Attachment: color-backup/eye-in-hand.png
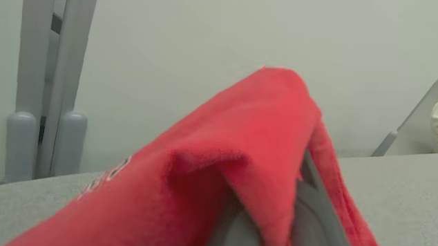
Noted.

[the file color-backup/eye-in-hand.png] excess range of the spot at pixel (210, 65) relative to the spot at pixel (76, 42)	8.7 cm
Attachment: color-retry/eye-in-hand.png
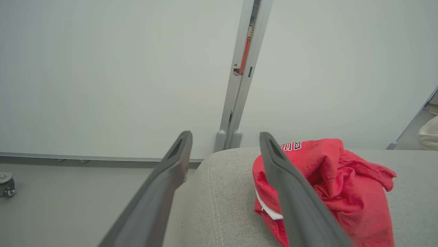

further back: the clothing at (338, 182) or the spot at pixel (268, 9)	the spot at pixel (268, 9)
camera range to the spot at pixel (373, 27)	57.1 cm
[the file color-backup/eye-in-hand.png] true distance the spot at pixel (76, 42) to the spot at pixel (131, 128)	17.6 cm
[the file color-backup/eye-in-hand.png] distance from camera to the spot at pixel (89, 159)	65.0 cm
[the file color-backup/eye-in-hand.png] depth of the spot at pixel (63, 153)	61.4 cm
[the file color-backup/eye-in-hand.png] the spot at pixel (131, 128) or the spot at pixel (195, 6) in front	the spot at pixel (195, 6)
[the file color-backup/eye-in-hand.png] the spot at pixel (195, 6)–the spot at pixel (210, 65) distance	10.7 cm
